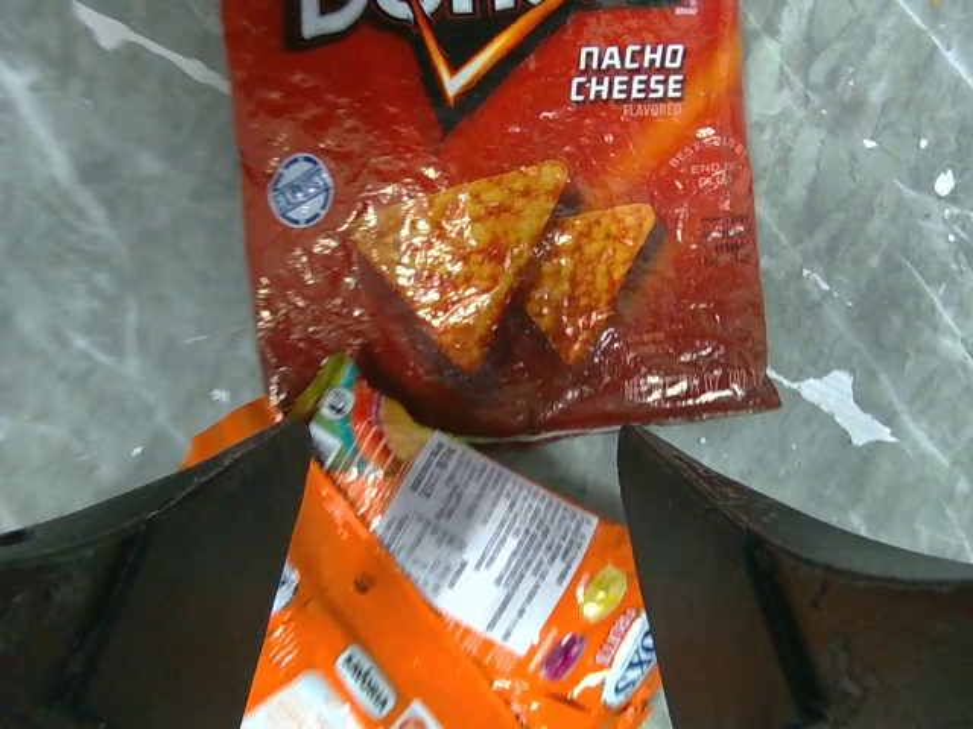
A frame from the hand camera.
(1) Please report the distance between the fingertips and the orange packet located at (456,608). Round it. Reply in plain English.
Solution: Around 6 centimeters to the orange packet located at (456,608).
